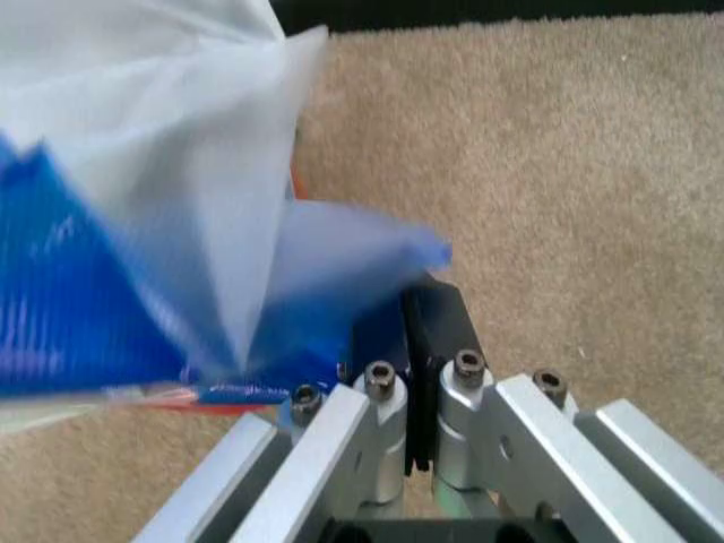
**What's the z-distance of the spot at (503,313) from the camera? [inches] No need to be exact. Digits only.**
13

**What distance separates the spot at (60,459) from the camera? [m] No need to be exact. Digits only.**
0.37

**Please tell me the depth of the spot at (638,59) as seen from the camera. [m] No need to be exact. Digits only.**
0.37

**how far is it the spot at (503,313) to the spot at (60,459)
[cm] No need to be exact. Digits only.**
45

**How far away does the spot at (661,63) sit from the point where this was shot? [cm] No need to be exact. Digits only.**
36

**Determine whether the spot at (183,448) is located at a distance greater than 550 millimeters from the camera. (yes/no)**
No.

